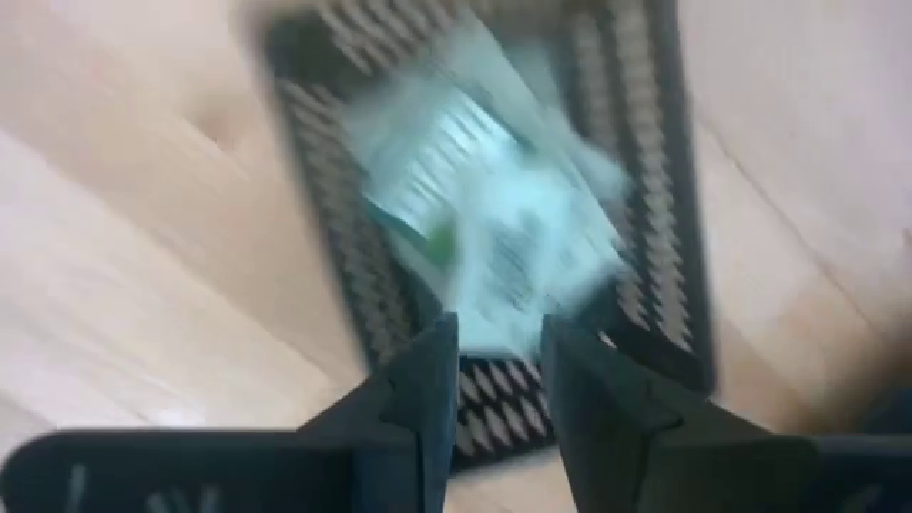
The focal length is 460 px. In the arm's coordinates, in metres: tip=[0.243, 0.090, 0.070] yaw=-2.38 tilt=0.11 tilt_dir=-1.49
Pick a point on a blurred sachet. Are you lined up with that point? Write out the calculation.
Blurred sachet: pixel (485, 200)
Spot straight below the gripper: (476, 275)
Gap right in the picture ≈ 0.002 m
Gap up in the picture ≈ 0.026 m
Picture right, in the arm's axes = (cos(yaw), sin(yaw)) = (cos(-2.38), sin(-2.38)) = (-0.724, -0.690)
Picture up, in the arm's axes = (-sin(yaw), cos(yaw)) = (0.690, -0.724)
Move = gap right · picture right + gap up · picture up = 0.002 · (-0.724, -0.690) + 0.026 · (0.690, -0.724) = (0.016, -0.020) m
Goal = tip + move = (0.243, 0.090) + (0.016, -0.020) = (0.259, 0.070) m
Distance to move = √(0.016² + (-0.020)²) = 0.026 m
Lined up (within 0.02 m)? 0.026 ≥ 0.02, so no
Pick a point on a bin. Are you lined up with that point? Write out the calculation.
Bin: pixel (670, 185)
Spot straight below the gripper: (476, 275)
Gap right in the picture ≈ 0.060 m
Gap up in the picture ≈ 0.030 m
Picture right, in the arm's axes = (cos(yaw), sin(yaw)) = (cos(-2.38), sin(-2.38)) = (-0.724, -0.690)
Picture up, in the arm's axes = (-sin(yaw), cos(yaw)) = (0.690, -0.724)
Move = gap right · picture right + gap up · picture up = 0.060 · (-0.724, -0.690) + 0.030 · (0.690, -0.724) = (-0.023, -0.063) m
Goal = tip + move = (0.243, 0.090) + (-0.023, -0.063) = (0.220, 0.027) m
Distance to move = √((-0.023)² + (-0.063)²) = 0.067 m
Lined up (within 0.02 m)? 0.067 ≥ 0.02, so no
